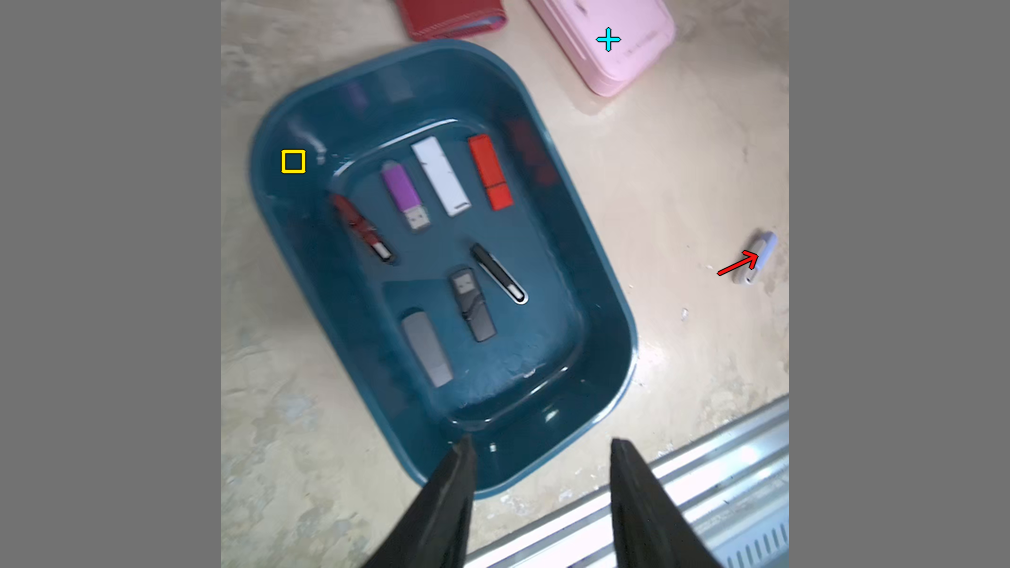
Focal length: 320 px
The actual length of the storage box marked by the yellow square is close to 9.7 inches.
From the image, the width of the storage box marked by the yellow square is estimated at 6.4 inches.
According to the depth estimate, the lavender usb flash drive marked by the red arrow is 12.2 inches from the camera.
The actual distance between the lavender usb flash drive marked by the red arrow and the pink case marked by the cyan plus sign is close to 9.0 inches.
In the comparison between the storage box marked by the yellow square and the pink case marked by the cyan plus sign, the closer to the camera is the storage box.
